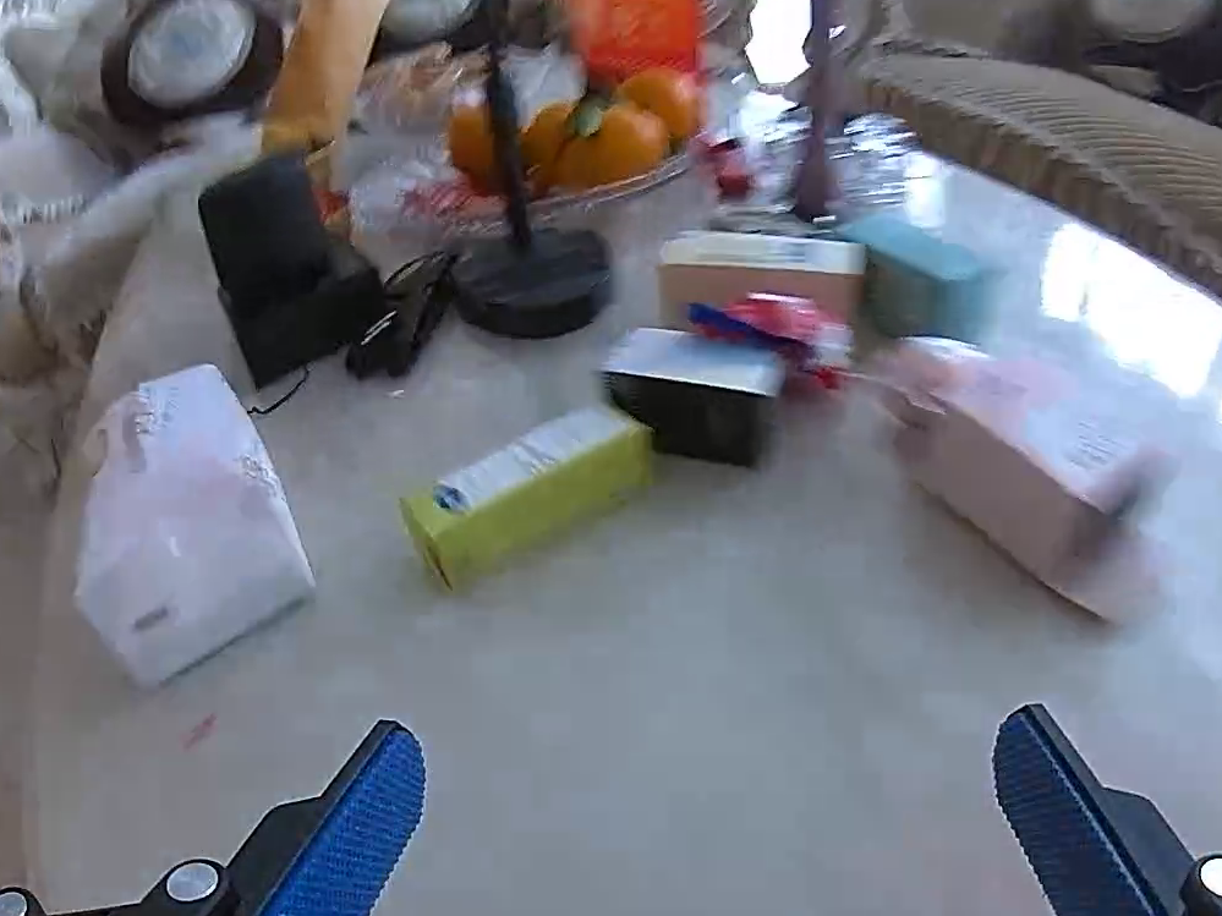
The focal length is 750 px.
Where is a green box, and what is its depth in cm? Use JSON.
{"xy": [587, 460], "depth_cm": 28.3}
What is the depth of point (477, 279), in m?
0.420
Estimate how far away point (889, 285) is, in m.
0.371
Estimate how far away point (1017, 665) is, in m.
0.238
